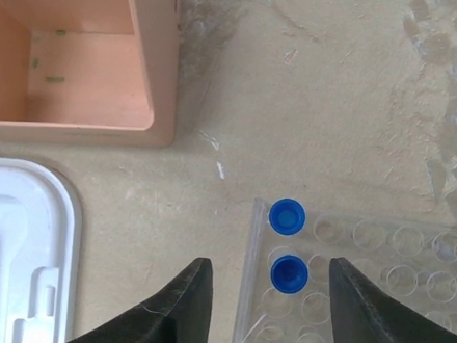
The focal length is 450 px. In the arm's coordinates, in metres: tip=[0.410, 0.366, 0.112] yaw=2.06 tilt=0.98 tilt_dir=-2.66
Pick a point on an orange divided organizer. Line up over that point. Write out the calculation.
Orange divided organizer: at (8, 51)
Where the gripper would land: (270, 266)
Gap right in the image ~ -0.131 m
Gap up in the image ~ 0.106 m
Image right, in the arm's axes = (cos(yaw), sin(yaw)) = (cos(2.06), sin(2.06)) = (-0.470, 0.883)
Image up, in the arm's axes = (-sin(yaw), cos(yaw)) = (-0.883, -0.470)
Move = gap right * image right + gap up * image up = -0.131 * (-0.470, 0.883) + 0.106 * (-0.883, -0.470) = (-0.032, -0.165) m
Goal = tip + move = (0.410, 0.366) + (-0.032, -0.165) = (0.378, 0.201) m
Distance to move = sqrt((-0.032)**2 + (-0.165)**2) = 0.168 m
Lined up to begin with (within 0.02 m)? 0.168 >= 0.02, so no
